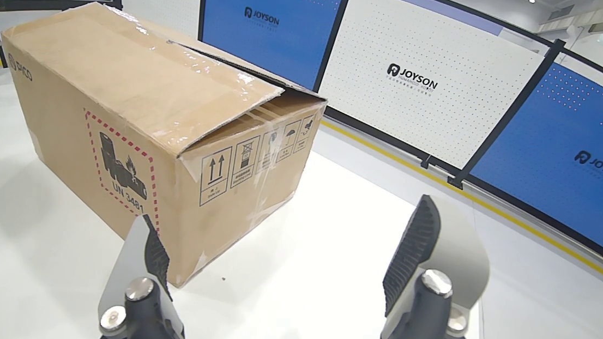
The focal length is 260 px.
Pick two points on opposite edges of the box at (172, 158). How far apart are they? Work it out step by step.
Real size ≈ 35.1 cm
Endpoints: (15, 89), (280, 206)
Size in the image = √((280 − 15)² + (206 − 89)²) = 290 px
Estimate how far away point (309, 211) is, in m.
0.42
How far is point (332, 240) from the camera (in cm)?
38.9
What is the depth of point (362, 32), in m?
2.13
